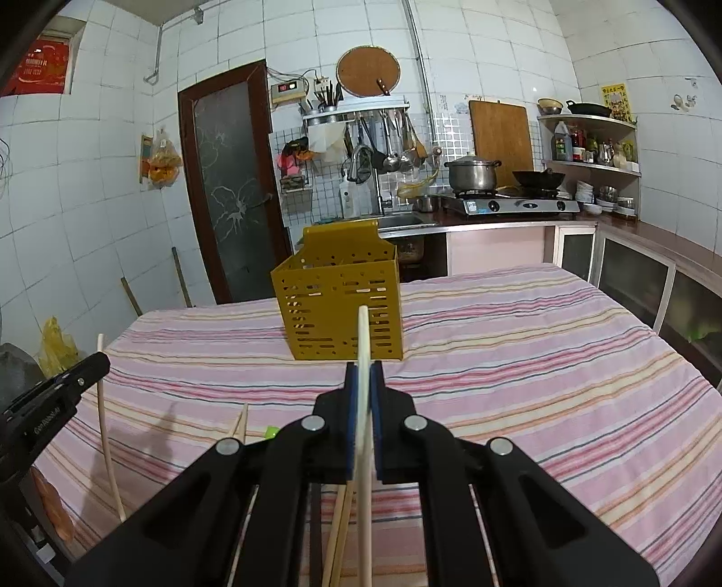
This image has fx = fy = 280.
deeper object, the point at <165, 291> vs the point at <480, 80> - The point at <165, 291>.
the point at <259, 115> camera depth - 1.32 m.
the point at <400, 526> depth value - 0.15 m.
